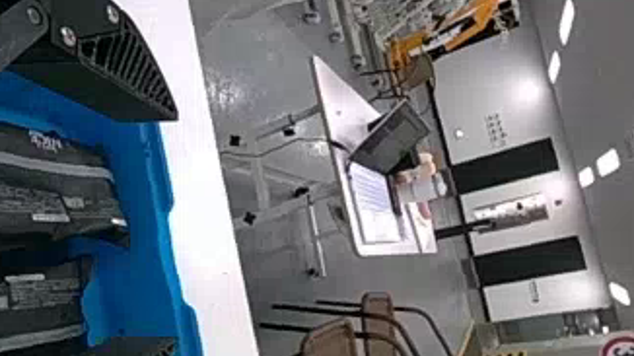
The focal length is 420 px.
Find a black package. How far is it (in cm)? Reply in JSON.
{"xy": [28, 316], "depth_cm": 26.3}
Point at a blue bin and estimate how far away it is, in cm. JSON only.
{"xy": [137, 306], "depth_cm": 33.8}
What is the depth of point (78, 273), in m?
0.31
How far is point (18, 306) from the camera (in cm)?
25.8
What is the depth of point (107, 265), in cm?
34.8
